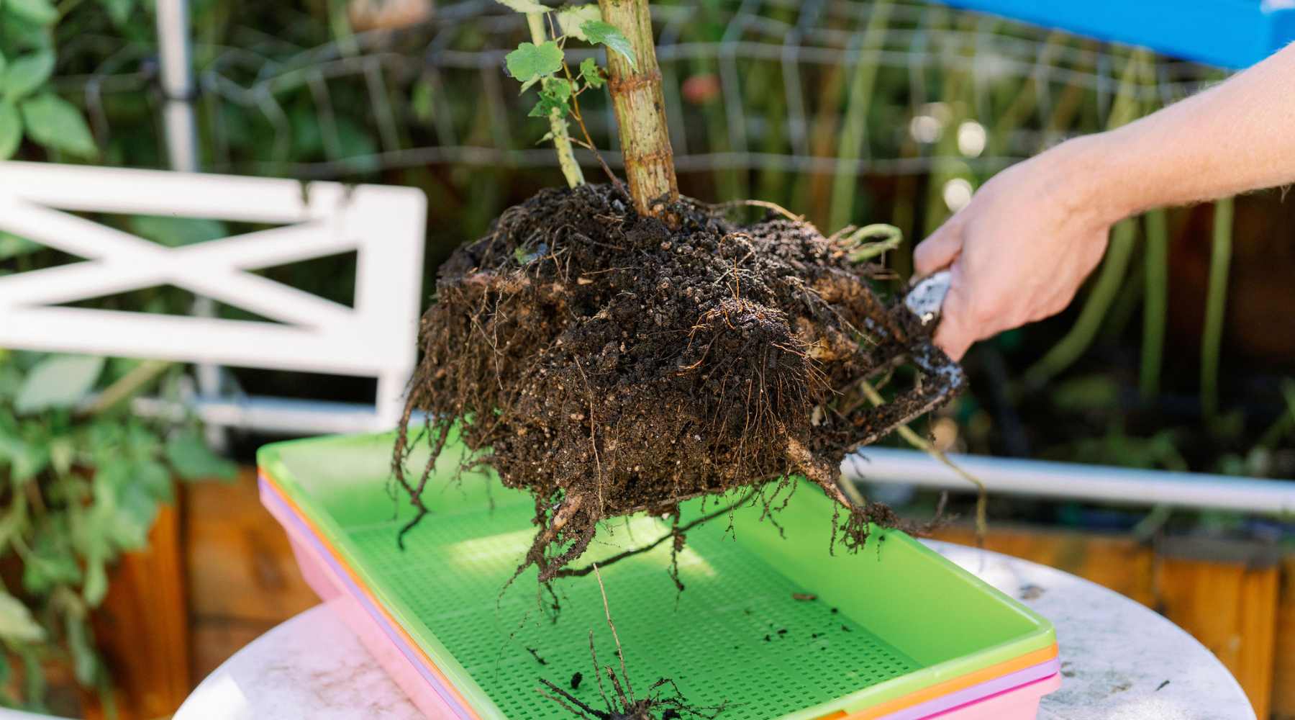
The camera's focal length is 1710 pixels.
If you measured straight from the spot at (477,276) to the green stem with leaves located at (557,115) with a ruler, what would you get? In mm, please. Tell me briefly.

roughly 84 millimeters

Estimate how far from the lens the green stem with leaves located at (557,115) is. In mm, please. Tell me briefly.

About 796 millimeters.

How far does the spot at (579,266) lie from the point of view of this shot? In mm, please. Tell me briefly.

Looks like 775 millimeters.

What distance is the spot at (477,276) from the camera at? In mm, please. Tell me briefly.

About 787 millimeters from the camera.

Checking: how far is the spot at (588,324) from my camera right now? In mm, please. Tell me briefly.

Depth: 753 millimeters.

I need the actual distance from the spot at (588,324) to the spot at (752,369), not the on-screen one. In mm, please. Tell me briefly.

I'd say 77 millimeters.

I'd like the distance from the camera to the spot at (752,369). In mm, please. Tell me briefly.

It's about 732 millimeters away.

